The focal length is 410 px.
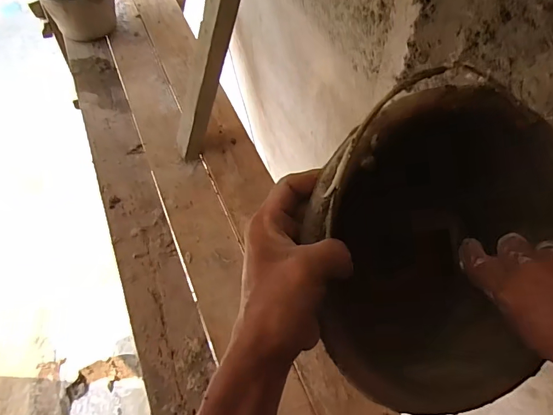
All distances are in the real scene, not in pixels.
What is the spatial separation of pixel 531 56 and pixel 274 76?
119.7cm

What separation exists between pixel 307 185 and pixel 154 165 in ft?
2.402

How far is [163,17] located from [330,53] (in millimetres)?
509

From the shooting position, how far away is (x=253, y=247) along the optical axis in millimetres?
281

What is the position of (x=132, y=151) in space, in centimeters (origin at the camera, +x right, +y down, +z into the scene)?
(-33.8, -13.1, 96.5)

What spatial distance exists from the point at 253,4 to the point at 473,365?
1.367m

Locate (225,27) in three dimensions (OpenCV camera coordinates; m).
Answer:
(-0.088, -0.310, 0.715)

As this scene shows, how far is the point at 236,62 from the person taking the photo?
6.247ft

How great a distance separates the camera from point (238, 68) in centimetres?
192.1

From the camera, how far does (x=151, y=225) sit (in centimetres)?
84.4

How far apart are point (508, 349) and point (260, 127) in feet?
6.107

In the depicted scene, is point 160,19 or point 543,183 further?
point 160,19

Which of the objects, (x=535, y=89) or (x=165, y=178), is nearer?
(x=535, y=89)

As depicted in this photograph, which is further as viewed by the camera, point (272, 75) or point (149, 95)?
point (272, 75)

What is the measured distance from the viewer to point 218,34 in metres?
0.724

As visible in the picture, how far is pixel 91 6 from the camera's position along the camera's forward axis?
111.4 centimetres

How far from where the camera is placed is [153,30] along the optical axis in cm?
118.8

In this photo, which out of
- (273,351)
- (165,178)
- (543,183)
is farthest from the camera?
(165,178)

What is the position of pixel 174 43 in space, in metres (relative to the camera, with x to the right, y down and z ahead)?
(-0.284, -0.453, 1.147)

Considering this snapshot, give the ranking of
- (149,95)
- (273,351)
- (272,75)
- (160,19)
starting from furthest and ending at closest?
(272,75) → (160,19) → (149,95) → (273,351)

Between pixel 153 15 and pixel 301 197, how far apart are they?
1158 mm

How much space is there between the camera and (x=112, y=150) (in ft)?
3.130

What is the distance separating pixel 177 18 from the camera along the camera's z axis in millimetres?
1215
